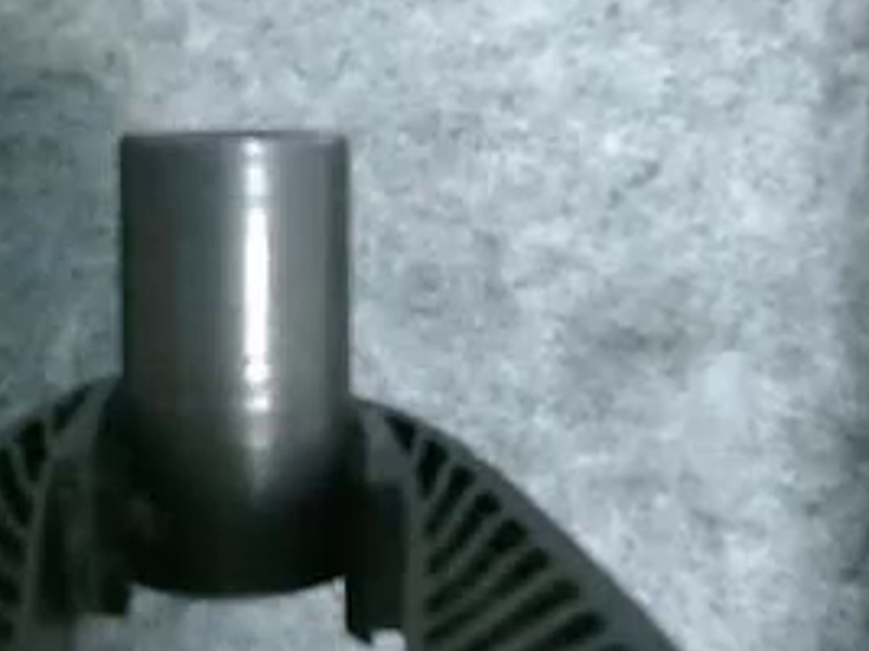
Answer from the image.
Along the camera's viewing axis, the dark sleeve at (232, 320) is 11 centimeters out.
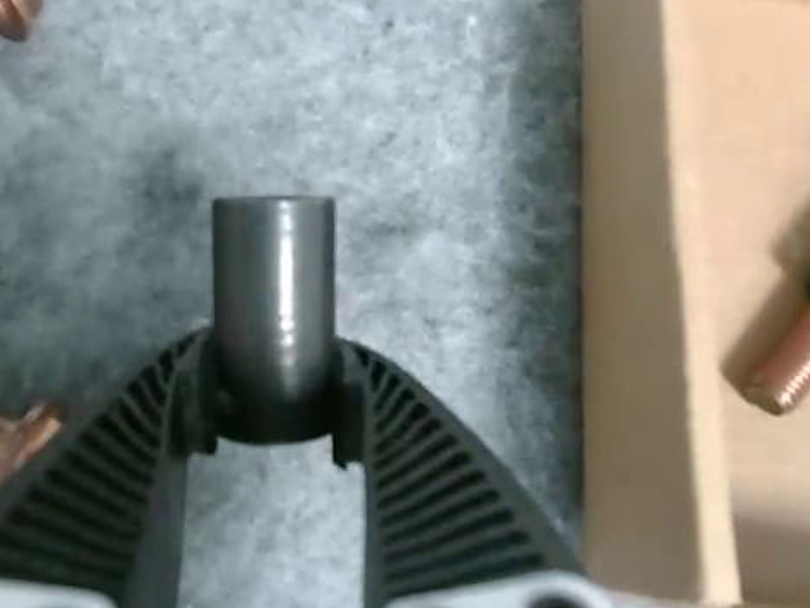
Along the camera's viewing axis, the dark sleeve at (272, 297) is 12 centimeters out.
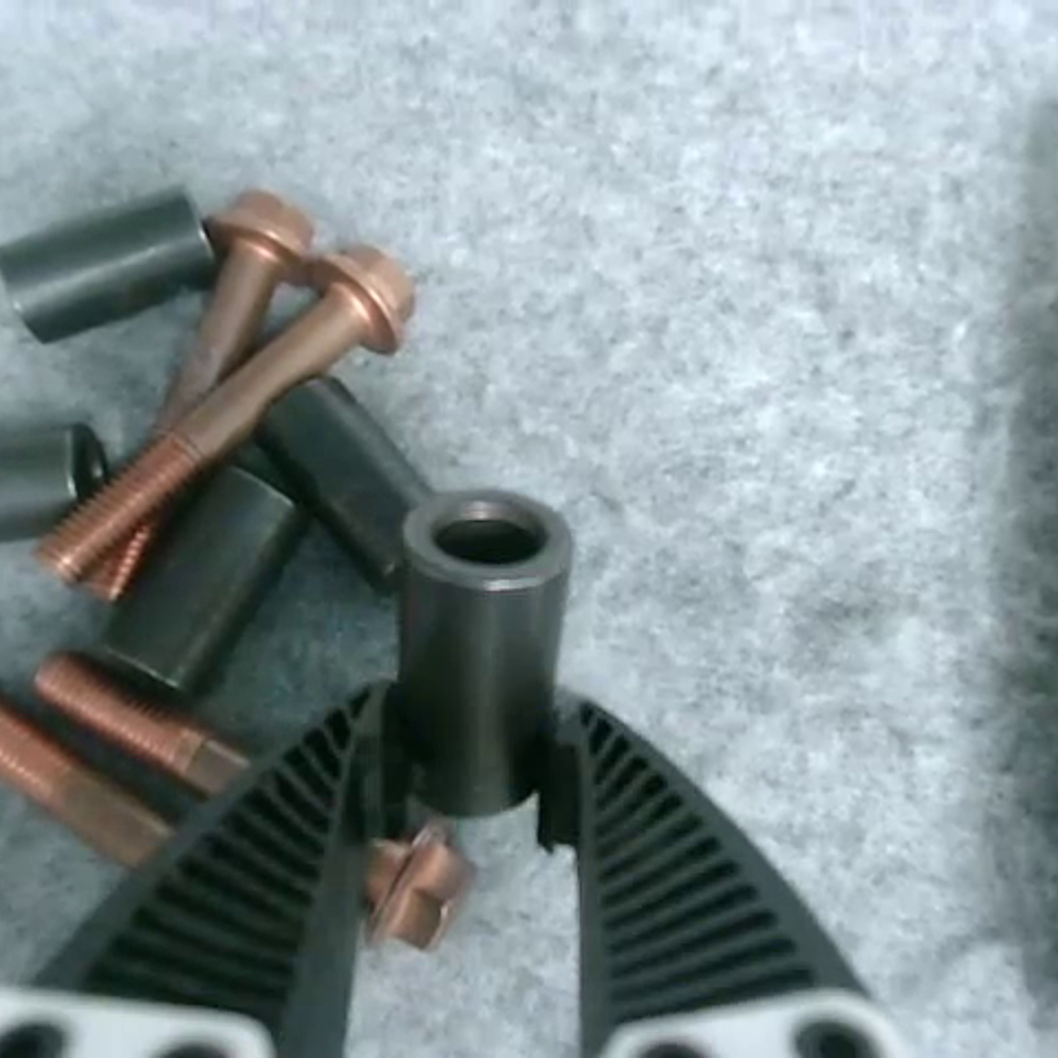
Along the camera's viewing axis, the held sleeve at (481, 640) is 11 centimeters out.
